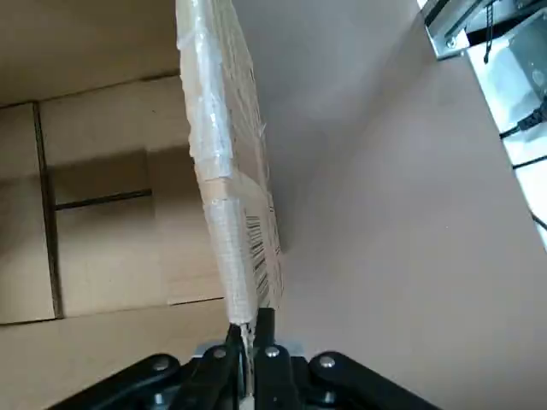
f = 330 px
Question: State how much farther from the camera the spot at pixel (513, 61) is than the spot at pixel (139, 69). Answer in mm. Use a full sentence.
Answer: Relative to the spot at pixel (139, 69), the spot at pixel (513, 61) is further back by 53mm.

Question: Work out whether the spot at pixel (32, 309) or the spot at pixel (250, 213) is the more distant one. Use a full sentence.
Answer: Of the spot at pixel (32, 309) and the spot at pixel (250, 213), the camera is farther from the spot at pixel (32, 309).

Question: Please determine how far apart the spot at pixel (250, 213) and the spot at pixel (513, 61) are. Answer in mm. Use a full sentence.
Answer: The distance of the spot at pixel (250, 213) from the spot at pixel (513, 61) is about 408mm.

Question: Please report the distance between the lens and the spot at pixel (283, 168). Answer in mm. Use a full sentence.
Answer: The range from the camera to the spot at pixel (283, 168) is 362mm.

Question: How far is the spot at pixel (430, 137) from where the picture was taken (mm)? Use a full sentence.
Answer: Judging by eye, the spot at pixel (430, 137) is 370mm from the camera.

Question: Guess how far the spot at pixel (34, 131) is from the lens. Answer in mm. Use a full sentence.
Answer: Judging by eye, the spot at pixel (34, 131) is 354mm from the camera.

